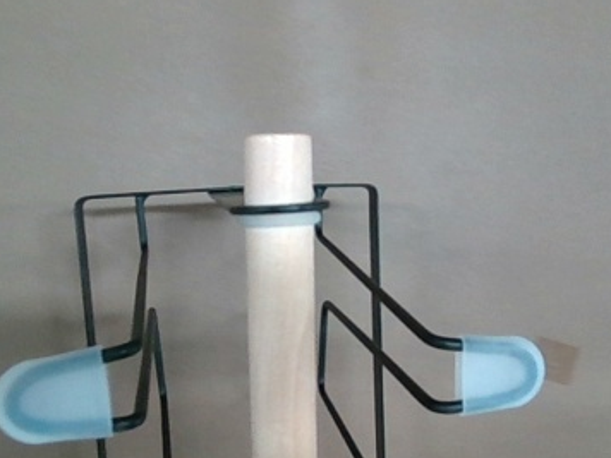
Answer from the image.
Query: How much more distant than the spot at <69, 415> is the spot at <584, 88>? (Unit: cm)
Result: about 23.7 centimetres
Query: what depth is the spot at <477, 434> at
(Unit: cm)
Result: about 37.9 centimetres
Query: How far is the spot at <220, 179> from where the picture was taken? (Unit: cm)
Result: about 34.8 centimetres
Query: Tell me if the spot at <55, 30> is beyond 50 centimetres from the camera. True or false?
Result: false
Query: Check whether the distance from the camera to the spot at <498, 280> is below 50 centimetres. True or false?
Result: true
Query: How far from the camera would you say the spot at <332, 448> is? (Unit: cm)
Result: about 36.0 centimetres
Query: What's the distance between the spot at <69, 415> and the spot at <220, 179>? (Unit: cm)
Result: about 21.0 centimetres
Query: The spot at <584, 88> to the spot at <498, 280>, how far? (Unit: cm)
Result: about 12.4 centimetres
